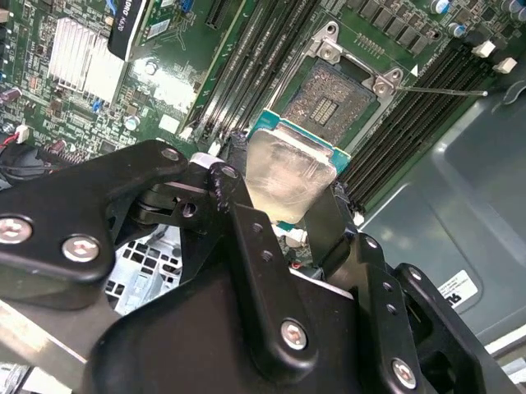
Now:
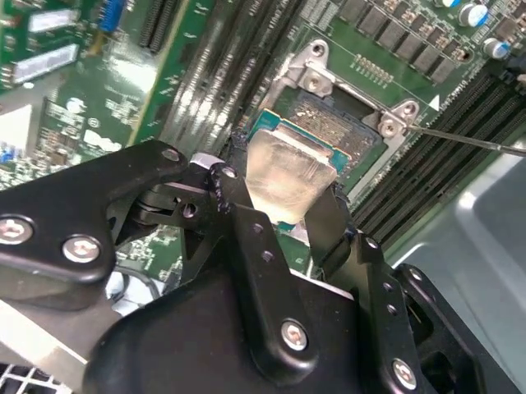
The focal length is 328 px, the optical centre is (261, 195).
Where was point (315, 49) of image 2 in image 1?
[329, 29]
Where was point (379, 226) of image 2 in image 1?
[372, 171]
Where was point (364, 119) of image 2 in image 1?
[363, 82]
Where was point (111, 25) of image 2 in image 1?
[187, 7]
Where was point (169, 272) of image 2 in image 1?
hidden
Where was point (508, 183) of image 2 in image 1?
[469, 132]
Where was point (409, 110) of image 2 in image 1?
[396, 76]
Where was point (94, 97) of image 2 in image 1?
[165, 62]
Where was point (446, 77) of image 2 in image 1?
[422, 50]
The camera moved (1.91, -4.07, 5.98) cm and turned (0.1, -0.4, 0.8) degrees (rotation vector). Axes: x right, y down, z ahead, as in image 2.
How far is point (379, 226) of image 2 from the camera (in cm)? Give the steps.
In image 1: (372, 171)
Lens distortion: small
Without the rotation = (372, 171) rotated by (-0.1, 0.4, -0.8) degrees = (374, 170)
Shift in y = 170 - 226 = -56 px
Pixels from centre = 170 - 195 = -25 px
Depth = (focal length * move down - pixels from centre * move ahead) / shift = (328 * (-4.07) - (-25) * 5.98) / (-56) = (-1334.96 - (-149.5)) / (-56) = -1185.46 / (-56) = 21.2 cm
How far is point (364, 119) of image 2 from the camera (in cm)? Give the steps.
In image 1: (363, 82)
Lens distortion: small
Without the rotation = (363, 82) rotated by (-0.1, 0.4, -0.8) degrees = (364, 81)
Shift in y = 81 - 119 = -38 px
Pixels from centre = 81 - 195 = -114 px
Depth = (focal length * move down - pixels from centre * move ahead) / shift = (328 * (-4.07) - (-114) * 5.98) / (-38) = (-1334.96 - (-681.72)) / (-38) = -653.24 / (-38) = 17.2 cm
